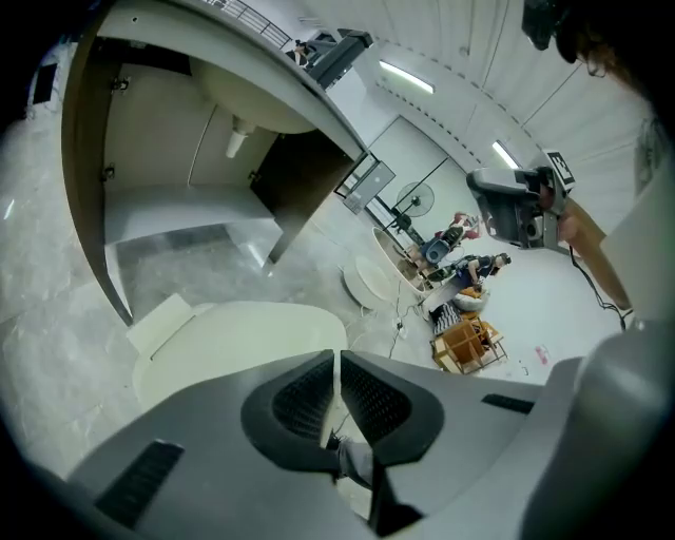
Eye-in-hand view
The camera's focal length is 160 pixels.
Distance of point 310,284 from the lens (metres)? 1.008 metres.
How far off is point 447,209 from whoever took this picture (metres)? 3.233 metres.
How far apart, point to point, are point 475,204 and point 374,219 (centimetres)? 253.7 centimetres.
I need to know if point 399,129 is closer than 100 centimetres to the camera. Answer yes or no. No.
